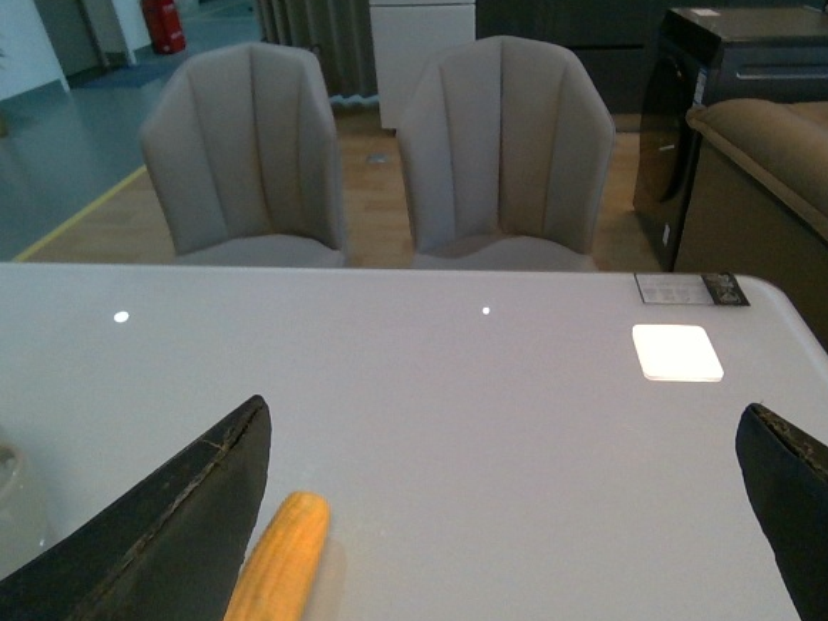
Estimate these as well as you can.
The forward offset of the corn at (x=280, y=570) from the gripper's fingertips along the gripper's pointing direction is 15.8 centimeters.
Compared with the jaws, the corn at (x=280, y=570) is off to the left.
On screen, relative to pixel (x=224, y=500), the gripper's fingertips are higher.
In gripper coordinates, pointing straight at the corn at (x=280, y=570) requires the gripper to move down.
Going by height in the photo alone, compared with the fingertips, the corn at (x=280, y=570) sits lower.
